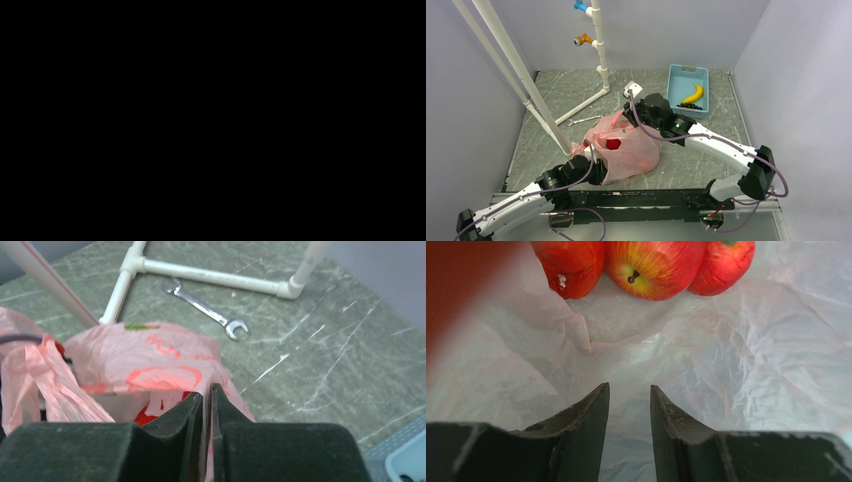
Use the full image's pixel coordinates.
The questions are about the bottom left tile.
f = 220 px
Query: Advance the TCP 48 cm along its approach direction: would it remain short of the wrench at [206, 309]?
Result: no
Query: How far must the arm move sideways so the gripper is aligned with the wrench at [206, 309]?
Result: It's 18 mm to the left.
